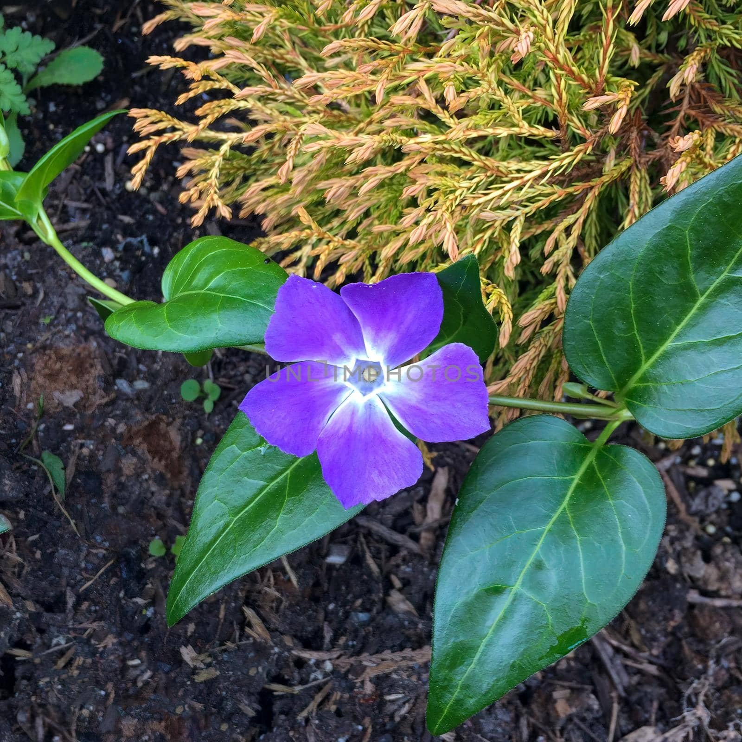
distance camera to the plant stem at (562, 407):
19.6 centimetres
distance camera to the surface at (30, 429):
25.9 centimetres
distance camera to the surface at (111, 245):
27.3 centimetres
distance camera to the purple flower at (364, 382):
18.9 centimetres
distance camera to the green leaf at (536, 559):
18.6 centimetres
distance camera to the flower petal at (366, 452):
18.0 centimetres
